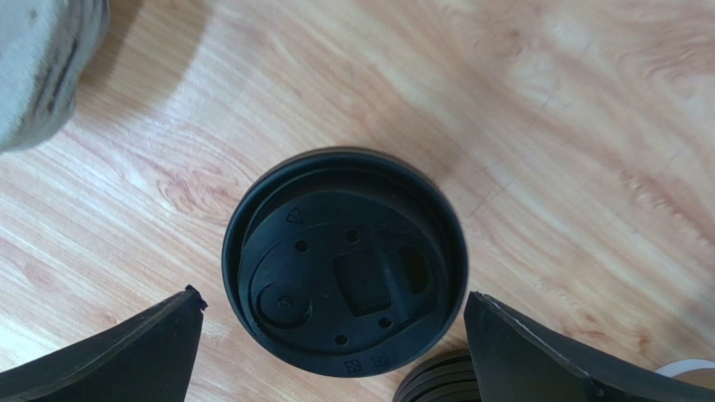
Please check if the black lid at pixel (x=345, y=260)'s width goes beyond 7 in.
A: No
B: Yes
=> A
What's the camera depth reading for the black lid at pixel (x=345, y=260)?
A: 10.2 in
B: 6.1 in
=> B
